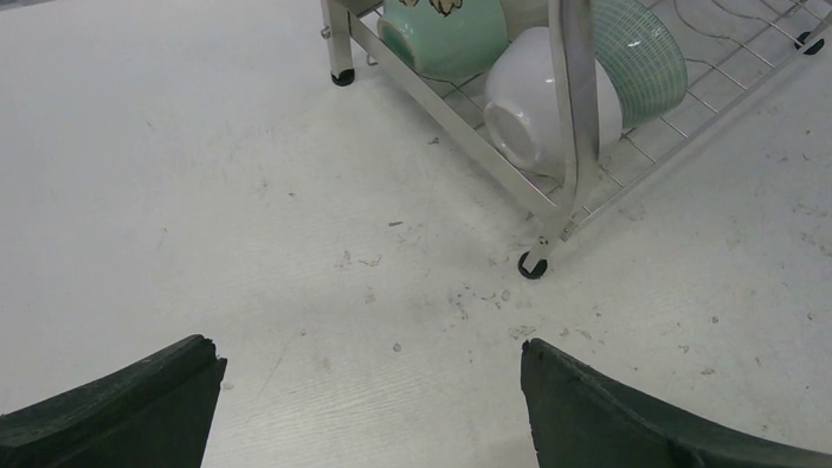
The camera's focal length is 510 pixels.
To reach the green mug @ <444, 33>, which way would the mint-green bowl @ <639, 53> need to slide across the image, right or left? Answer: Left.
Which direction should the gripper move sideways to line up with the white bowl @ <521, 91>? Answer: Right.
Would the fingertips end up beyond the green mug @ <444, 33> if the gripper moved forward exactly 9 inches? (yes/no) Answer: No.
